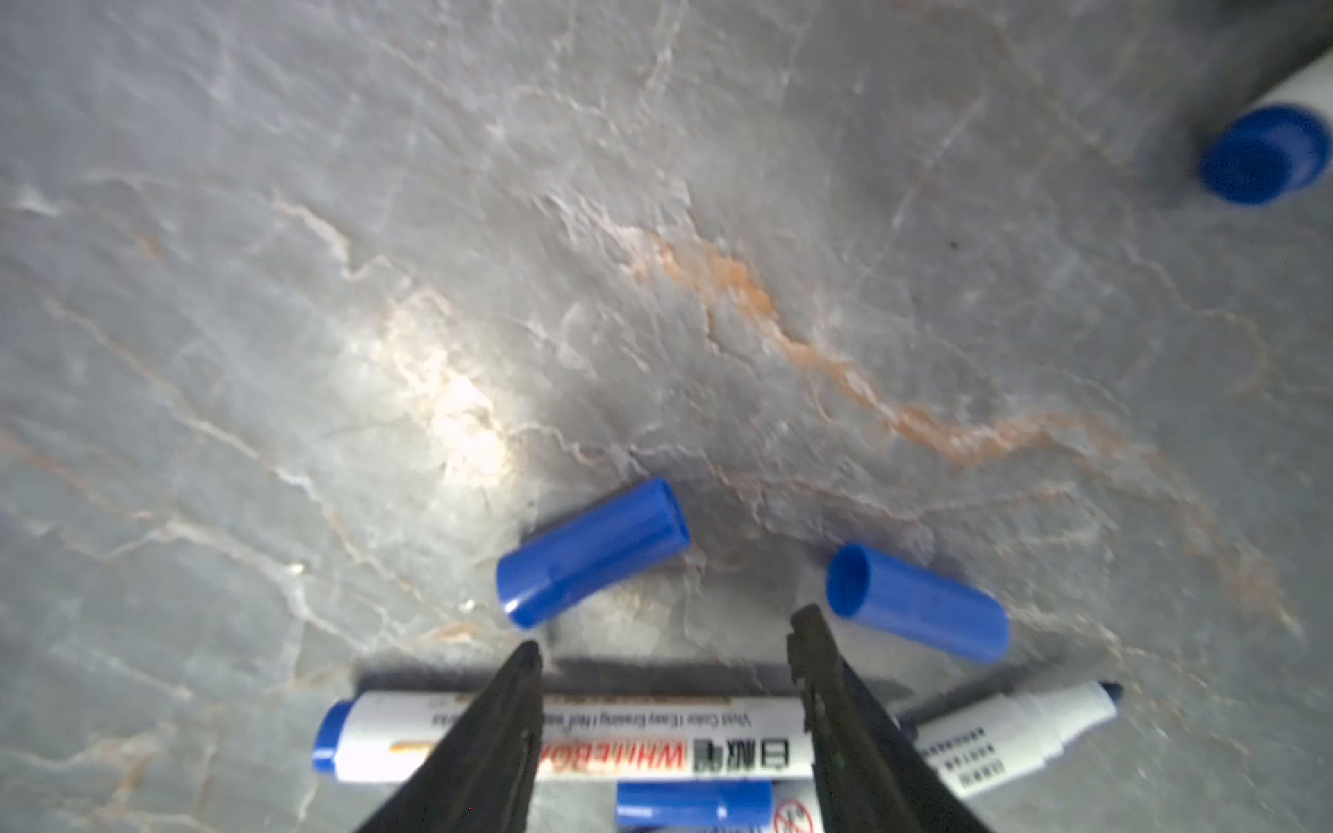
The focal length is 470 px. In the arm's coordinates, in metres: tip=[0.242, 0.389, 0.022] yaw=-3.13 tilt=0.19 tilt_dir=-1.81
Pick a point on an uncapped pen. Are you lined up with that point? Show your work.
Uncapped pen: pixel (1011, 727)
Going straight down, the gripper lands at: (667, 636)
Offset right in the image ≈ 0.079 m
Offset up in the image ≈ -0.023 m
Image right, in the arm's axes = (cos(yaw), sin(yaw)) = (cos(-3.13), sin(-3.13)) = (-1.000, -0.012)
Image up, in the arm's axes = (-sin(yaw), cos(yaw)) = (0.012, -1.000)
Move = offset right × image right + offset up × image up = 0.079 × (-1.000, -0.012) + (-0.023) × (0.012, -1.000) = (-0.079, 0.022) m
New position = tip + move = (0.242, 0.389) + (-0.079, 0.022) = (0.163, 0.411) m
Distance to move = √((-0.079)² + 0.022²) = 0.082 m
Lined up (within 0.02 m)? 0.082 ≥ 0.02, so no
